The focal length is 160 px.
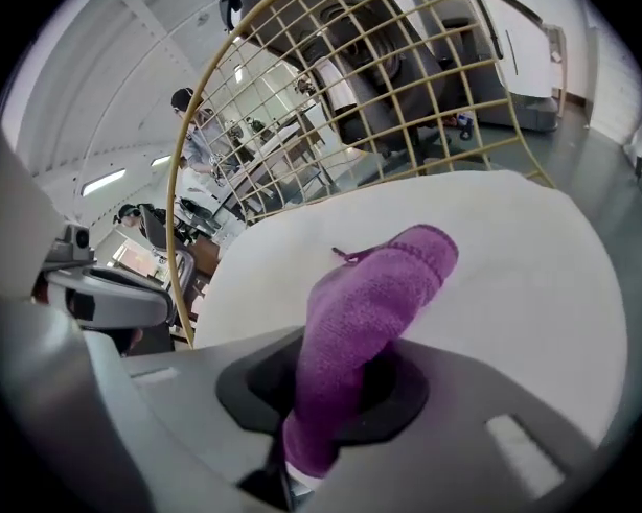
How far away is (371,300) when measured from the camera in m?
0.06

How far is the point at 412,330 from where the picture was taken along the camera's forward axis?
0.08 m

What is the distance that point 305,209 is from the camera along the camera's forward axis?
0.22 metres

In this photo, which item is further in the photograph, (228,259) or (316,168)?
(316,168)

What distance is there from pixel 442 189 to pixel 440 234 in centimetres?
7.7

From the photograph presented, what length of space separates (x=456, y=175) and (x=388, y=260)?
12.7 centimetres

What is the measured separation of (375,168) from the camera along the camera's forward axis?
0.86 meters

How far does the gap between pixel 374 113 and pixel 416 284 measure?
46.3 cm

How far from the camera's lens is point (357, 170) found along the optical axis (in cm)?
97.1

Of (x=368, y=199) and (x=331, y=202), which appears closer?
(x=368, y=199)

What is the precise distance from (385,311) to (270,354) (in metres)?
0.05

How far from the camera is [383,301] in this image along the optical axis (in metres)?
0.06

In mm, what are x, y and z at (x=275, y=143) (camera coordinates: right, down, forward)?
(-272, -663, 792)

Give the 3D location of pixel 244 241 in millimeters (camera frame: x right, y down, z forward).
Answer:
(-122, -23, 238)

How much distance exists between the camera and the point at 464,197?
0.307 ft

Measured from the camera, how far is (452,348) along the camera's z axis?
0.06 metres

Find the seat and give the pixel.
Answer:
(511, 279)

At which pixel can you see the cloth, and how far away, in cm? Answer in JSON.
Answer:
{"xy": [370, 299], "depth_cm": 6.2}

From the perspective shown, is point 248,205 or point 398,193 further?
point 248,205
